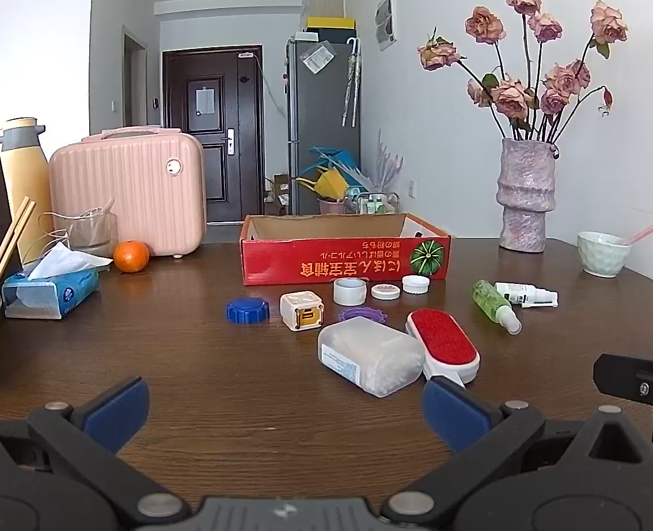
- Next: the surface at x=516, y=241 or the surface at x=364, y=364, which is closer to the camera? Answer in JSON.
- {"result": "surface at x=364, y=364"}
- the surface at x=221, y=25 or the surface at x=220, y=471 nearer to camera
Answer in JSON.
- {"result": "surface at x=220, y=471"}
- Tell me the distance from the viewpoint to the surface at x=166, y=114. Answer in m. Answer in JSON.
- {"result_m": 4.602}
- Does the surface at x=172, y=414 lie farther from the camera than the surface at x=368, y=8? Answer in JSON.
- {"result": false}
